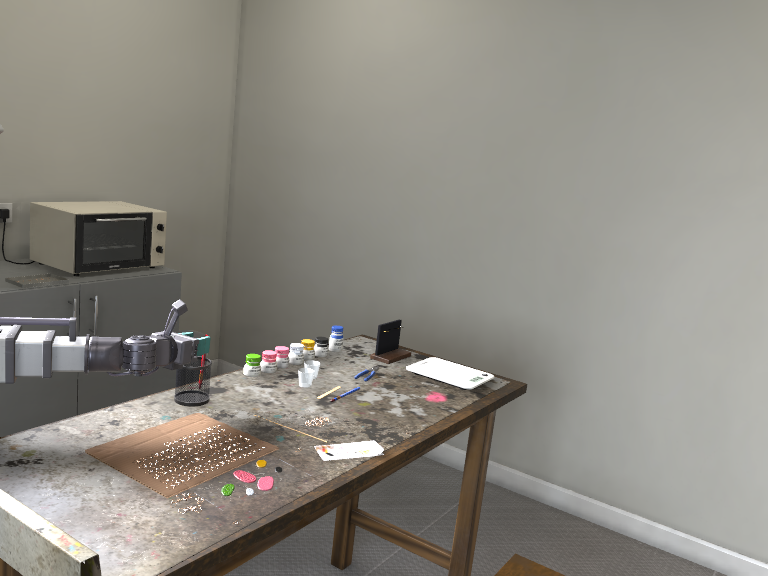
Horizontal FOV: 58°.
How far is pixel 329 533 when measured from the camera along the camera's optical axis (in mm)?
2653

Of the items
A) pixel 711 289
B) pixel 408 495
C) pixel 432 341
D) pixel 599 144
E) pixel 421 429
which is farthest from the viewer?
pixel 432 341

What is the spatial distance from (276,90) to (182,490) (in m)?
2.808

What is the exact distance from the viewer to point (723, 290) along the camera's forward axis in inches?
101.91

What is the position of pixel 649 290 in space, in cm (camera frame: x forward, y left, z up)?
(273.6, -104.0, -1.0)

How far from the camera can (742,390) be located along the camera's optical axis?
101.98 inches

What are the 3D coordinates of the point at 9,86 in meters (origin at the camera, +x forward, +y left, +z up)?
(2.844, 1.525, 0.820)

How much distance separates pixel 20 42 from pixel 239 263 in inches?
61.67

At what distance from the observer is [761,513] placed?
260.1 cm

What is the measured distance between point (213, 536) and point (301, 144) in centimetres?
274.8

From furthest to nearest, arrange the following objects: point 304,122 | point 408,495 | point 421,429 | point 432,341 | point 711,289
point 304,122
point 432,341
point 408,495
point 711,289
point 421,429

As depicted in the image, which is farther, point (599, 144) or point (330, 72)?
point (330, 72)

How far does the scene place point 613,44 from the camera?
2.709 m

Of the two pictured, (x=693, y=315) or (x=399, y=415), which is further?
(x=693, y=315)

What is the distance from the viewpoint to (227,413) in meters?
1.620

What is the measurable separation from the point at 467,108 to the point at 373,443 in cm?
196.0

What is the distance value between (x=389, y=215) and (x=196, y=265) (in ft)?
3.932

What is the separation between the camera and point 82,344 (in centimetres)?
141.4

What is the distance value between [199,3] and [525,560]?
119.03 inches

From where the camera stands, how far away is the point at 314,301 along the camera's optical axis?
3.697 m

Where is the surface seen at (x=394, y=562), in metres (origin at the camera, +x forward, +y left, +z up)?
(2.518, -0.038, -0.990)

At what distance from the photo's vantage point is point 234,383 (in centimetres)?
181.1
